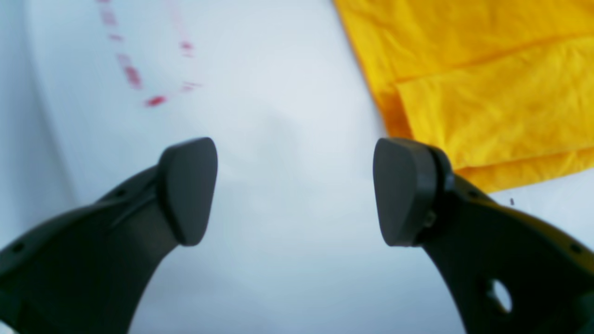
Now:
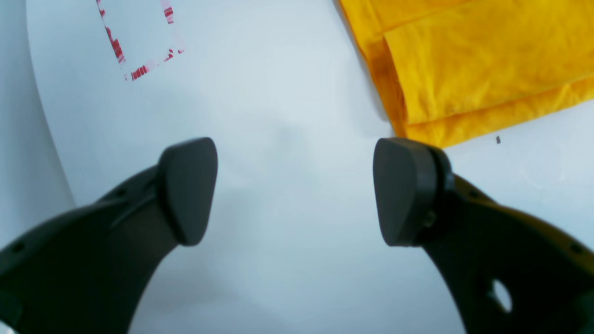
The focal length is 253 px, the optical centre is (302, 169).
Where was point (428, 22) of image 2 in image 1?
[440, 77]
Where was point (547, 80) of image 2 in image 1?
[554, 139]
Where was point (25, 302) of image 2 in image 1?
on the gripper
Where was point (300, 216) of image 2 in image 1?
[307, 253]
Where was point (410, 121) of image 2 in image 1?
hidden
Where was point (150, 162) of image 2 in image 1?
hidden
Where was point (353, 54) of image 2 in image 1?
[366, 100]
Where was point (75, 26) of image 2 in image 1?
[93, 51]
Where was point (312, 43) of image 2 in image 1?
[326, 87]
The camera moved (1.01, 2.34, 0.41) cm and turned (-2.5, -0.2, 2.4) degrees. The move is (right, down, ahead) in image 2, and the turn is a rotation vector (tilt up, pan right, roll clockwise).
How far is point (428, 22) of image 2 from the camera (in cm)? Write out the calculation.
Match in image 1: (440, 77)
Lens distortion: small
With the camera's turn undone = (440, 77) rotated by (2.5, 0.2, -2.4) degrees = (439, 58)
Disparity in y = 58 - 22 = 36 px
Pixels from centre = 58 - 169 = -111 px
Depth = (focal length * move down - pixels from centre * move ahead) / disparity = (253 * 2.34 - (-111) * 0.41) / 36 = (592.02 - (-45.51)) / 36 = 637.53 / 36 = 17.7 cm
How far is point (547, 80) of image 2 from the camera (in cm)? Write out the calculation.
Match in image 1: (554, 139)
Lens distortion: small
With the camera's turn undone = (554, 139) rotated by (2.5, 0.2, -2.4) degrees = (556, 117)
Disparity in y = 117 - 80 = 37 px
Pixels from centre = 117 - 169 = -52 px
Depth = (focal length * move down - pixels from centre * move ahead) / disparity = (253 * 2.34 - (-52) * 0.41) / 37 = (592.02 - (-21.32)) / 37 = 613.34 / 37 = 16.6 cm
